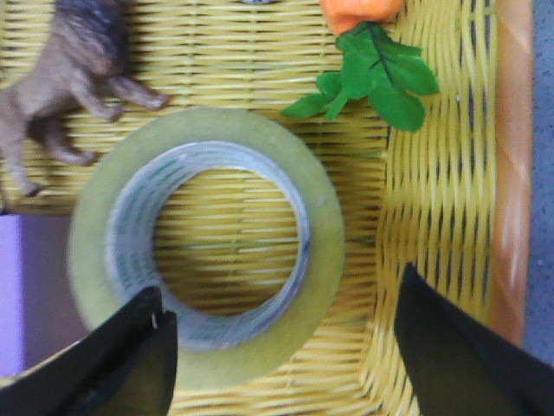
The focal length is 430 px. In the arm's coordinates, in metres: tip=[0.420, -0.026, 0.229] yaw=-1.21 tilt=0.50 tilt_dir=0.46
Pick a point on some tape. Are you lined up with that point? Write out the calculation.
Tape: pixel (325, 233)
Where the gripper would land: (292, 295)
Error right in the picture ~ 0.015 m
Error up in the picture ~ 0.024 m
Picture right, in the arm's axes = (cos(yaw), sin(yaw)) = (cos(-1.21), sin(-1.21)) = (0.353, -0.936)
Picture up, in the arm's axes = (-sin(yaw), cos(yaw)) = (0.936, 0.353)
Move = error right * picture right + error up * picture up = 0.015 * (0.353, -0.936) + 0.024 * (0.936, 0.353) = (0.028, -0.006) m
Target = tip + move = (0.420, -0.026) + (0.028, -0.006) = (0.448, -0.032) m
Length of the move = sqrt(0.028**2 + (-0.006)**2) = 0.029 m
Lined up (within 0.02 m)? 0.029 >= 0.02, so no
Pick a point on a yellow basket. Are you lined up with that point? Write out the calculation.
Yellow basket: pixel (510, 172)
Where the gripper would land: (292, 295)
Error right in the picture ~ 0.084 m
Error up in the picture ~ 0.045 m
Picture right, in the arm's axes = (cos(yaw), sin(yaw)) = (cos(-1.21), sin(-1.21)) = (0.353, -0.936)
Picture up, in the arm's axes = (-sin(yaw), cos(yaw)) = (0.936, 0.353)
Move = error right * picture right + error up * picture up = 0.084 * (0.353, -0.936) + 0.045 * (0.936, 0.353) = (0.072, -0.063) m
Target = tip + move = (0.420, -0.026) + (0.072, -0.063) = (0.492, -0.089) m
Length of the move = sqrt(0.072**2 + (-0.063)**2) = 0.096 m
Lined up (within 0.02 m)? 0.096 >= 0.02, so no
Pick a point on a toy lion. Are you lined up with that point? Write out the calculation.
Toy lion: pixel (79, 61)
Where the gripper would land: (292, 295)
Error right in the picture ~ -0.102 m
Error up in the picture ~ 0.113 m
Picture right, in the arm's axes = (cos(yaw), sin(yaw)) = (cos(-1.21), sin(-1.21)) = (0.353, -0.936)
Picture up, in the arm's axes = (-sin(yaw), cos(yaw)) = (0.936, 0.353)
Move = error right * picture right + error up * picture up = -0.102 * (0.353, -0.936) + 0.113 * (0.936, 0.353) = (0.070, 0.135) m
Target = tip + move = (0.420, -0.026) + (0.070, 0.135) = (0.490, 0.109) m
Length of the move = sqrt(0.070**2 + 0.135**2) = 0.152 m
Lined up (within 0.02 m)? 0.152 >= 0.02, so no
